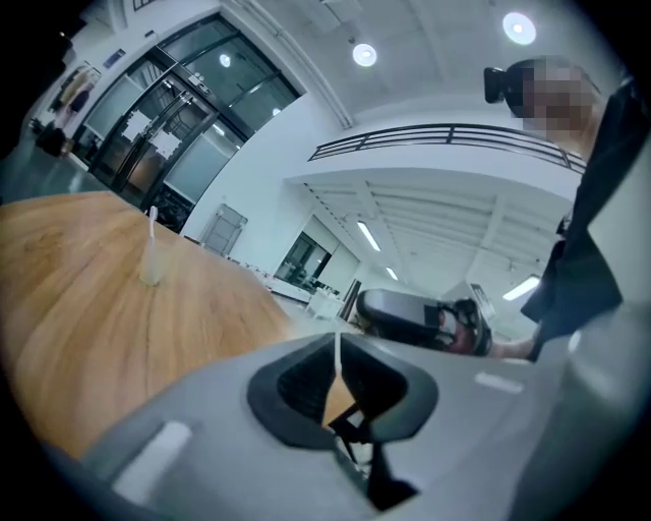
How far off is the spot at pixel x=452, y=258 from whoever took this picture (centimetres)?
About 238.7 centimetres from the camera.

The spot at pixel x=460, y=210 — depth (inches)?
About 58.0 inches from the camera.

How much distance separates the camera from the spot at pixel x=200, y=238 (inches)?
Close to 86.7 inches.

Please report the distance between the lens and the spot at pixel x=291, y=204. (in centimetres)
Estimated at 316.3 centimetres.

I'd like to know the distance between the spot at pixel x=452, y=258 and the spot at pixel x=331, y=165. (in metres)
~2.648 metres

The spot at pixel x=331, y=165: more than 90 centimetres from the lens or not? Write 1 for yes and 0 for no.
1

